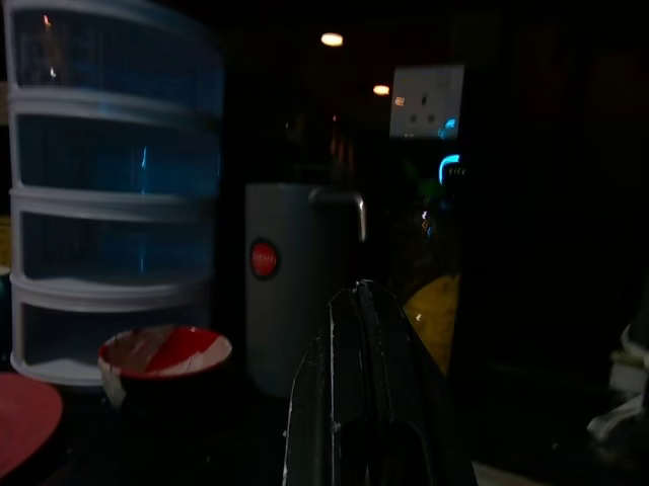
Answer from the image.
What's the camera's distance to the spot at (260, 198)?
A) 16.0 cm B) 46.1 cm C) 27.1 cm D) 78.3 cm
B)
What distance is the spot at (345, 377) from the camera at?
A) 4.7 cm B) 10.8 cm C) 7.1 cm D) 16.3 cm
C)
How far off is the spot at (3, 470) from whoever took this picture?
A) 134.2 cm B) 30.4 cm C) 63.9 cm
B)
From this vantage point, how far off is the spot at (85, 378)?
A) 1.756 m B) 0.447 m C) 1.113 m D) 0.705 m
B)
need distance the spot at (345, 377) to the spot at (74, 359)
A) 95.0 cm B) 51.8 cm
B)
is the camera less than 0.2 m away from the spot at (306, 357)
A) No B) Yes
B)
